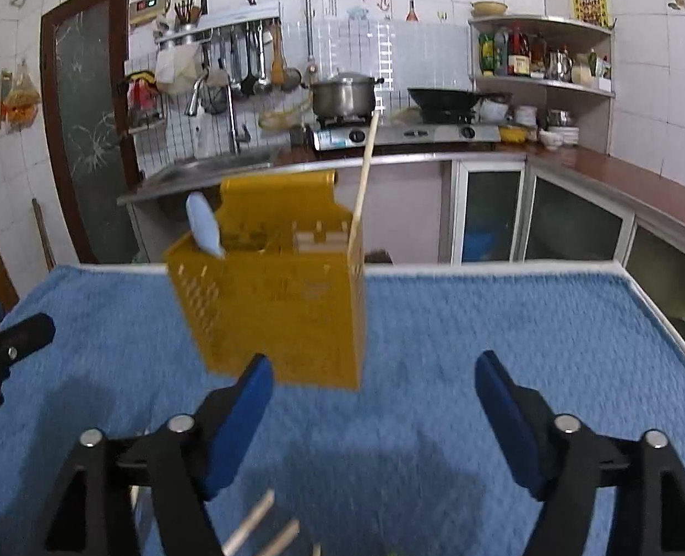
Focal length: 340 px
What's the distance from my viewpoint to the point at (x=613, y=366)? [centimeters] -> The camera is 25.1 centimeters from the point at (x=613, y=366).
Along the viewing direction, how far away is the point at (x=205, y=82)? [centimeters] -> About 112.1 centimeters.
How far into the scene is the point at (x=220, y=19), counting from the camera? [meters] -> The depth is 1.121 meters.
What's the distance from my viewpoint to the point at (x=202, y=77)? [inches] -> It's about 43.0 inches away.
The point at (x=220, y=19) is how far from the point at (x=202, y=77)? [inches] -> It comes to 14.3 inches.
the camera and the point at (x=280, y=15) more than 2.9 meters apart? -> no
